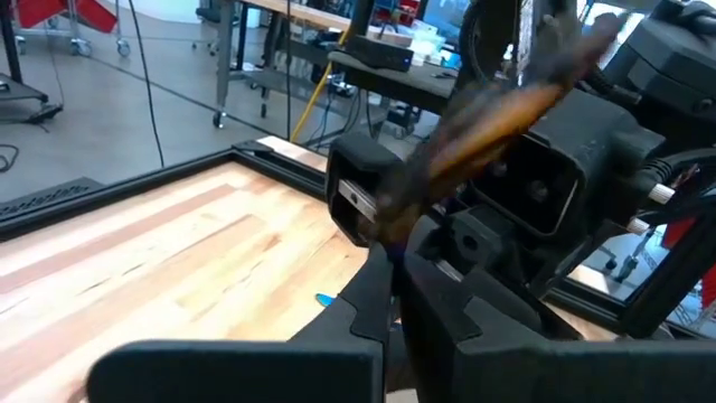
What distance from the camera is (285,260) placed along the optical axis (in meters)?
0.495

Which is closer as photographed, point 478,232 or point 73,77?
point 478,232

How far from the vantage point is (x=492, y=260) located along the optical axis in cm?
15.5

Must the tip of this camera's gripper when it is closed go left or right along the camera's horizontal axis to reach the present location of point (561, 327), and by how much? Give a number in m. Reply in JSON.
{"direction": "right", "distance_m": 0.068}

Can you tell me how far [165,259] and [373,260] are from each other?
421 millimetres

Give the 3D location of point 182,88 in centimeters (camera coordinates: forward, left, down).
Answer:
(343.3, 169.6, -110.6)

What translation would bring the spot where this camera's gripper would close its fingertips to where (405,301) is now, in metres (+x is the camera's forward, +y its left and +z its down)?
(-0.020, -0.001, 0.005)

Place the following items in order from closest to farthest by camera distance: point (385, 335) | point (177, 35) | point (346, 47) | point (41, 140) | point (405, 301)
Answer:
point (385, 335) → point (405, 301) → point (346, 47) → point (41, 140) → point (177, 35)

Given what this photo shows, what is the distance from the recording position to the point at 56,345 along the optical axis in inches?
12.40

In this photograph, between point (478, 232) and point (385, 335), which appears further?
point (478, 232)

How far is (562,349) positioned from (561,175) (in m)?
0.120

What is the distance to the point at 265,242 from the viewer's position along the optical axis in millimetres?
518

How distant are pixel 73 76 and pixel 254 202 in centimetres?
357.3

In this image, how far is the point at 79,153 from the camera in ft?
6.899

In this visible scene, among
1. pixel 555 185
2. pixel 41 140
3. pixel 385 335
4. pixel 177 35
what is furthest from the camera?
pixel 177 35

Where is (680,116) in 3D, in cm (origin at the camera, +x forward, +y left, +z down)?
(15.8, -14.1, -3.9)

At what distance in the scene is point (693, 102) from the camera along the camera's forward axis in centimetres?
15.1

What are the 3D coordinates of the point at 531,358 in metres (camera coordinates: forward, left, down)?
(0.038, -0.018, 0.016)

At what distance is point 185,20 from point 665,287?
5.745m

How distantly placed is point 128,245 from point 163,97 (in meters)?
3.315

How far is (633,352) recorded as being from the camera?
0.113 feet

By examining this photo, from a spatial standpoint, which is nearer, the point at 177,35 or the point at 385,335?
the point at 385,335

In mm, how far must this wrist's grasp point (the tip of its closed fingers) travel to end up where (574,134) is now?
88

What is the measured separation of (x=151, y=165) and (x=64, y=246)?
81.27 inches

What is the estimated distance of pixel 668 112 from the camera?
0.160 m

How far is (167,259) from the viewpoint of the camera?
44.0cm

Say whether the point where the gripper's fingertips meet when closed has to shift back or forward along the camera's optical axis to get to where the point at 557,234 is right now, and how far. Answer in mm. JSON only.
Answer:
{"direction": "forward", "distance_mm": 42}
